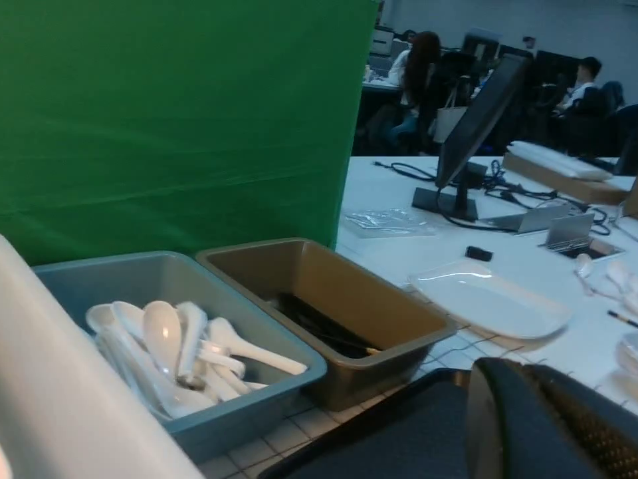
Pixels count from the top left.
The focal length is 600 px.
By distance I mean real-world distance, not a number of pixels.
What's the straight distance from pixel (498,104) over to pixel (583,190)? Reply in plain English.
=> approx 0.63 m
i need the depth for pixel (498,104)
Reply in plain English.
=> That's 1.59 m.
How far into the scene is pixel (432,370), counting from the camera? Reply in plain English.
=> Pixel (432,370) sits about 0.85 m away.
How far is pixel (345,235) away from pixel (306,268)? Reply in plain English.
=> Approximately 0.37 m.
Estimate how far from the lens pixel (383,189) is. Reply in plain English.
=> Around 1.71 m.
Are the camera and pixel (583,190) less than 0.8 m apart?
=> no
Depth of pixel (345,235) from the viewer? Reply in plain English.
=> That's 1.30 m.
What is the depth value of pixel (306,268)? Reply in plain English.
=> Its depth is about 0.94 m.
